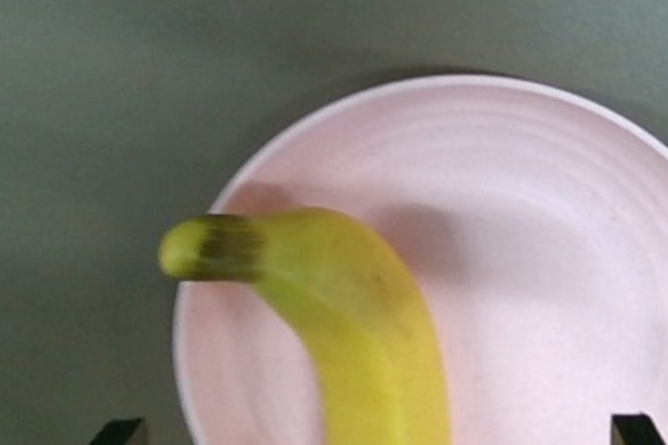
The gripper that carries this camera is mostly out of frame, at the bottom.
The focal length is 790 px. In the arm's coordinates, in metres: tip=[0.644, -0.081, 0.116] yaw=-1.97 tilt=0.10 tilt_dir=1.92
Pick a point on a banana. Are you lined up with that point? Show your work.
Banana: pixel (328, 274)
Spot straight below the gripper: (418, 286)
Error right in the picture ≈ -0.024 m
Error up in the picture ≈ 0.014 m
Picture right, in the arm's axes = (cos(yaw), sin(yaw)) = (cos(-1.97), sin(-1.97)) = (-0.389, -0.921)
Picture up, in the arm's axes = (-sin(yaw), cos(yaw)) = (0.921, -0.389)
Move = error right × picture right + error up × picture up = -0.024 × (-0.389, -0.921) + 0.014 × (0.921, -0.389) = (0.022, 0.017) m
Goal = tip + move = (0.644, -0.081) + (0.022, 0.017) = (0.666, -0.064) m
Distance to move = √(0.022² + 0.017²) = 0.028 m
Lined up (within 0.02 m)? 0.028 ≥ 0.02, so no
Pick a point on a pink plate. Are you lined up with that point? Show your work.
Pink plate: pixel (583, 274)
Spot straight below the gripper: (418, 286)
Error right in the picture ≈ 0.055 m
Error up in the picture ≈ -0.003 m
Picture right, in the arm's axes = (cos(yaw), sin(yaw)) = (cos(-1.97), sin(-1.97)) = (-0.389, -0.921)
Picture up, in the arm's axes = (-sin(yaw), cos(yaw)) = (0.921, -0.389)
Move = error right × picture right + error up × picture up = 0.055 × (-0.389, -0.921) + (-0.003) × (0.921, -0.389) = (-0.024, -0.049) m
Goal = tip + move = (0.644, -0.081) + (-0.024, -0.049) = (0.620, -0.130) m
Distance to move = √((-0.024)² + (-0.049)²) = 0.055 m
Lined up (within 0.02 m)? 0.055 ≥ 0.02, so no
